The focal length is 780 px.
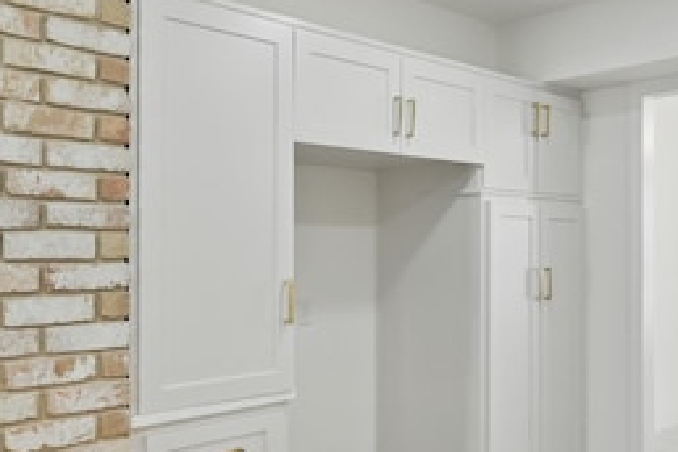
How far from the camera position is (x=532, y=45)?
3.80 meters

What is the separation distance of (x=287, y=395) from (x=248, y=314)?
1.11ft

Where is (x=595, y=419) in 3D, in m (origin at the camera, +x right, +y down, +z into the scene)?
(1.29, 0.97, 3.81)

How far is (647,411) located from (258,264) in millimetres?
2202

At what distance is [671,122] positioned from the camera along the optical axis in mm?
5669

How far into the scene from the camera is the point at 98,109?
2174mm

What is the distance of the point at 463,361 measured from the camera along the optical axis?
334 centimetres

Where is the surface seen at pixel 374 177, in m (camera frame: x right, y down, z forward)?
(0.18, -0.23, 3.69)

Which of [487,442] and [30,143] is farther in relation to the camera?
[487,442]

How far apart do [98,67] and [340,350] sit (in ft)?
6.00

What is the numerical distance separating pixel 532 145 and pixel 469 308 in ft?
2.75

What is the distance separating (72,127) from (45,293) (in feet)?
1.47

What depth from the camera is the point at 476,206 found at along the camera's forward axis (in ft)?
10.8

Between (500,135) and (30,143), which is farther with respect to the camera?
(500,135)

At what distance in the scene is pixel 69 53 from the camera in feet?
6.97

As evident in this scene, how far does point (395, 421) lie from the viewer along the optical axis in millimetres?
3638

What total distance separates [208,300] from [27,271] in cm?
56

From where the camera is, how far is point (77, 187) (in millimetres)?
2130

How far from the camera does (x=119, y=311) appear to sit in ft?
7.21

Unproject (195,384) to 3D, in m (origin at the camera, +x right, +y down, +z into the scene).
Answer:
(-0.43, 0.49, 2.37)
